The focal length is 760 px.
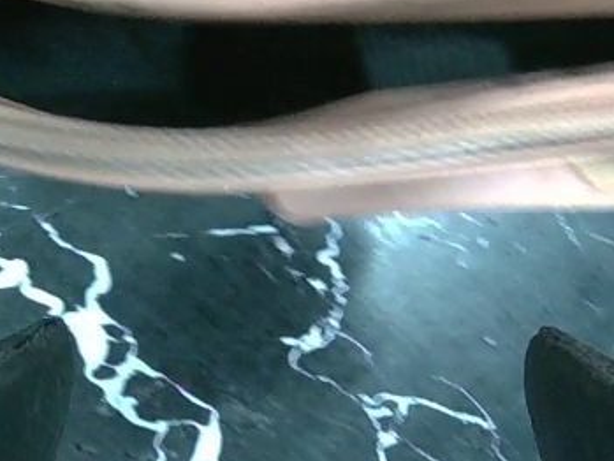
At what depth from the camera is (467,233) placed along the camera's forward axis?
21.5 centimetres

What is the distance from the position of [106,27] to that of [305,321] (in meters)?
0.09

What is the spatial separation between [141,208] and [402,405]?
9.3cm

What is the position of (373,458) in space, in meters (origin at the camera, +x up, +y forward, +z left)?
(-0.067, 0.221, -0.020)

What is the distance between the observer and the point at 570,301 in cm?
22.4

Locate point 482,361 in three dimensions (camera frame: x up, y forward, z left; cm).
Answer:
(-3.8, 22.2, -5.2)

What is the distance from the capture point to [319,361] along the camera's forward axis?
214 mm

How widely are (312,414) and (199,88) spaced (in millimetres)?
95

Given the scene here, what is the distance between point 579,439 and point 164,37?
0.14 metres

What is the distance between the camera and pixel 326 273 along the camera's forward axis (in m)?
0.21

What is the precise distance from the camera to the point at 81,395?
203 millimetres

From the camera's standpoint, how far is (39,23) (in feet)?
0.61

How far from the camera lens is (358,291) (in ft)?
0.70

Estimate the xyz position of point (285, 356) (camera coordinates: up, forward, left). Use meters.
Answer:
(-0.035, 0.212, 0.006)

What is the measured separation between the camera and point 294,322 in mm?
211

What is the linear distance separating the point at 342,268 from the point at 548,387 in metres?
0.08

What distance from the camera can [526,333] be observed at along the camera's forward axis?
0.22m
